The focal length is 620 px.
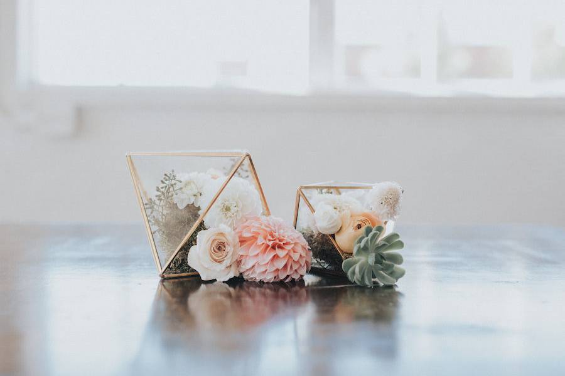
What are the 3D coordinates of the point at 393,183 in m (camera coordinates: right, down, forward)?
(0.15, -0.01, 0.82)

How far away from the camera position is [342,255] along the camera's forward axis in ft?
2.70

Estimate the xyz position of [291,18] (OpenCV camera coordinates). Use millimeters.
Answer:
(41, -761, 2793)

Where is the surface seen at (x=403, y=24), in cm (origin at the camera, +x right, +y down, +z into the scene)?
(55, -75, 285)

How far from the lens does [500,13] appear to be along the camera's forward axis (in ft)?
9.36

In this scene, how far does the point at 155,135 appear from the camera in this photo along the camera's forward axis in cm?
272

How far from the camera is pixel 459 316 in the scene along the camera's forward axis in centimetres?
63

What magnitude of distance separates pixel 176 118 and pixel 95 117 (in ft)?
1.16

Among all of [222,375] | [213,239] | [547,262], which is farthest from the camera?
[547,262]

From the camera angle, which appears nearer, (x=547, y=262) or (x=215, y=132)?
(x=547, y=262)

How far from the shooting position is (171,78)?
278 cm

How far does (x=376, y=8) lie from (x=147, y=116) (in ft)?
3.75

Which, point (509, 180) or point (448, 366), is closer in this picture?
point (448, 366)

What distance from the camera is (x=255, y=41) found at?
2.81 meters

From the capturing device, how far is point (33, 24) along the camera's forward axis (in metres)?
2.74

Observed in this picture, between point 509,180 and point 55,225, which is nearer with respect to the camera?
point 55,225

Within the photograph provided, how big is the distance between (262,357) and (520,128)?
8.38 feet

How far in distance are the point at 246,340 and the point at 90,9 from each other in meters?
2.56

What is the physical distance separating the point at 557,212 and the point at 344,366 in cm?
263

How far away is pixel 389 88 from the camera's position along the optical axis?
2.79 meters

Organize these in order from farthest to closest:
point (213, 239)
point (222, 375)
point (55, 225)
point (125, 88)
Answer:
point (125, 88)
point (55, 225)
point (213, 239)
point (222, 375)

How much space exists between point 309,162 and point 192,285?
200 cm

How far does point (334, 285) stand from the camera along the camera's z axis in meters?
0.78
